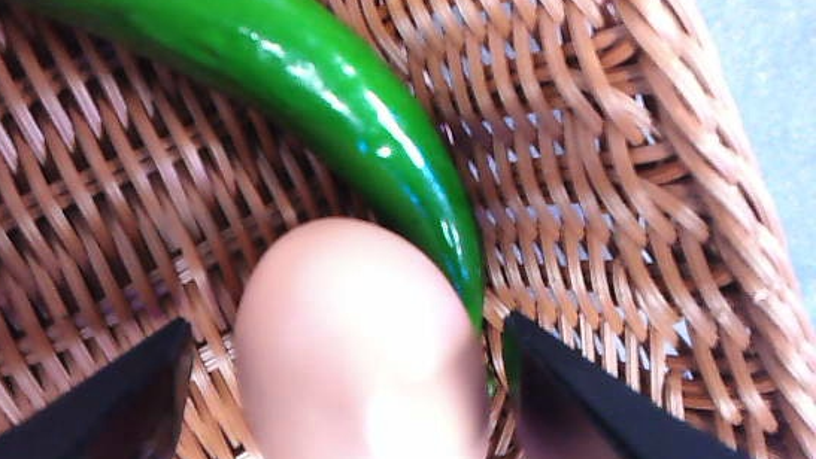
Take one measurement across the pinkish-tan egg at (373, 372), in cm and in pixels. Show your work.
Physical size ≈ 4.2 cm
Endpoints: (237, 372), (482, 372)
Size in pixels = 482 - 237 = 245 px
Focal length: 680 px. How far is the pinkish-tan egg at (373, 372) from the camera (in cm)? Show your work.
Depth = focal length × physical size / size in pixels = 680 × 4.2 / 245 = 11.7 cm
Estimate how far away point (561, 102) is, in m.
0.12
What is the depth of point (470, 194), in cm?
14.2
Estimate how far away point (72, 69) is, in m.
0.13
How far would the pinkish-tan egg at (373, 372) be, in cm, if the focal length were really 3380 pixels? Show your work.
Depth = focal length × physical size / size in pixels = 3380 × 4.2 / 245 = 57.9 cm
